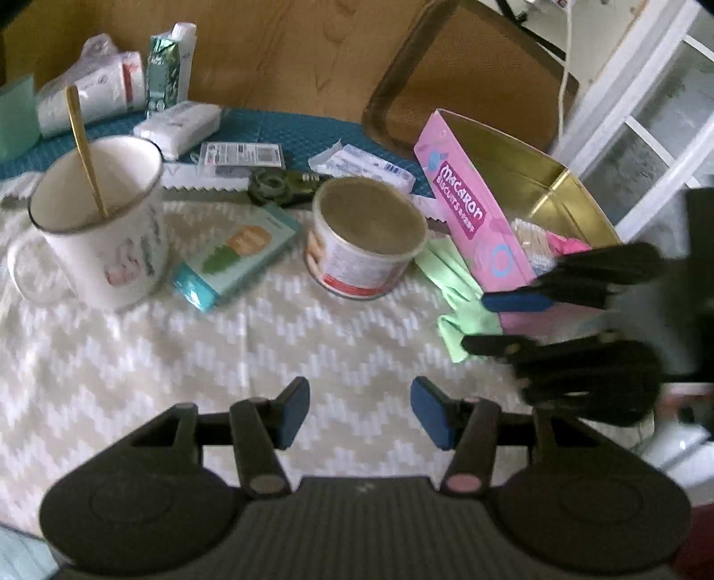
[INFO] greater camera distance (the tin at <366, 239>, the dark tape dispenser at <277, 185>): the dark tape dispenser
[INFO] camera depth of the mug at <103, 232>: 128 millimetres
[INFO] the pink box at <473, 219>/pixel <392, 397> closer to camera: pixel <392, 397>
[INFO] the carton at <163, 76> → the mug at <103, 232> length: 275 millimetres
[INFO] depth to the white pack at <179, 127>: 262 millimetres
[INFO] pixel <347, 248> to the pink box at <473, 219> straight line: 162 millimetres
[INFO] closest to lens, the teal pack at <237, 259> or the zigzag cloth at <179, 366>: the zigzag cloth
